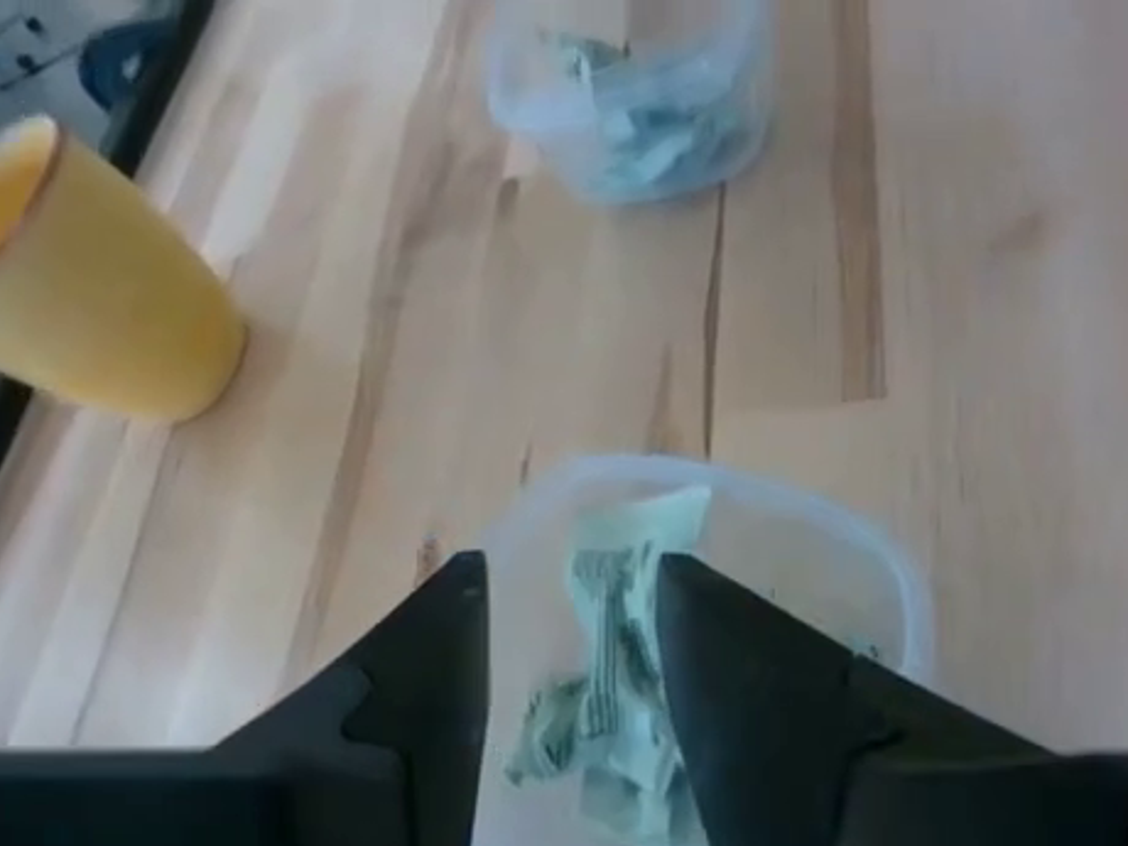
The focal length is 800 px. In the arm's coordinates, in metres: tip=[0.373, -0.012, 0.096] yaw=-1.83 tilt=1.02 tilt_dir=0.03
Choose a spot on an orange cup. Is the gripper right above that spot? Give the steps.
Orange cup: pixel (50, 278)
Spot straight below the gripper: (725, 745)
Gap right in the picture ~ -0.178 m
Gap up in the picture ~ 0.146 m
Picture right, in the arm's axes = (cos(yaw), sin(yaw)) = (cos(-1.83), sin(-1.83)) = (-0.256, -0.967)
Picture up, in the arm's axes = (-sin(yaw), cos(yaw)) = (0.967, -0.256)
Move = gap right * picture right + gap up * picture up = -0.178 * (-0.256, -0.967) + 0.146 * (0.967, -0.256) = (0.187, 0.135) m
New position = tip + move = (0.373, -0.012) + (0.187, 0.135) = (0.560, 0.123) m
Distance to move = sqrt(0.187**2 + 0.135**2) = 0.231 m
Lined up (within 0.02 m)? 0.231 >= 0.02, so no
